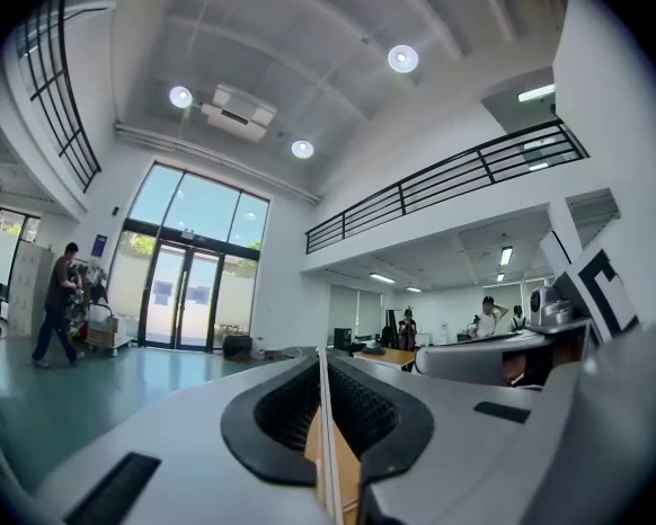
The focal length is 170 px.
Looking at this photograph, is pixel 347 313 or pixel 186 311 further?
pixel 347 313

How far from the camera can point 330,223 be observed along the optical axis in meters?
4.350

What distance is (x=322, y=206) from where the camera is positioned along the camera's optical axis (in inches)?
191.91

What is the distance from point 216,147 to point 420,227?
4958 mm

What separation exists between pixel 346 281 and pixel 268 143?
4.916 metres

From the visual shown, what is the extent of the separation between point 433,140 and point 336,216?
102.33 inches

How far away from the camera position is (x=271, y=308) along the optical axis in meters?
3.968

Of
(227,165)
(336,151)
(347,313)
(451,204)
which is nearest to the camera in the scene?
(451,204)

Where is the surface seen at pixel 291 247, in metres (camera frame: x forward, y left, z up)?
(4.707, 1.023, 0.432)

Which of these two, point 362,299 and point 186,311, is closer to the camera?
point 186,311

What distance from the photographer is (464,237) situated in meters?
2.525

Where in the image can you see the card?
(324, 433)

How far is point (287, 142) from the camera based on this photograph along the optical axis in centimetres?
418.9

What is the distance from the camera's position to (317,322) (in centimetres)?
475.3

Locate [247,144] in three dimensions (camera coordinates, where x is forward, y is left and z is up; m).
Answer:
(4.024, 2.193, 3.343)

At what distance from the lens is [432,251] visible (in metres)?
3.184

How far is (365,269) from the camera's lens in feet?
16.225

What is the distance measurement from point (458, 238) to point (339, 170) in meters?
3.374
